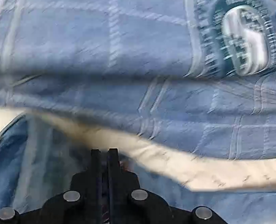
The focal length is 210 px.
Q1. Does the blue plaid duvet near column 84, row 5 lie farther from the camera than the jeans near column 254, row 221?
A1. no

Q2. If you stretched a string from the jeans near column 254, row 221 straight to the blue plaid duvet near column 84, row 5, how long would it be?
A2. ~38.4 centimetres

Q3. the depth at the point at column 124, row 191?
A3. ~8.0 centimetres

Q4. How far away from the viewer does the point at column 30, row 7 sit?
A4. ~10.7 centimetres

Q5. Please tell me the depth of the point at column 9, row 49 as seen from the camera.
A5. ~10.2 centimetres

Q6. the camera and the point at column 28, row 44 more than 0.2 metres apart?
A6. no

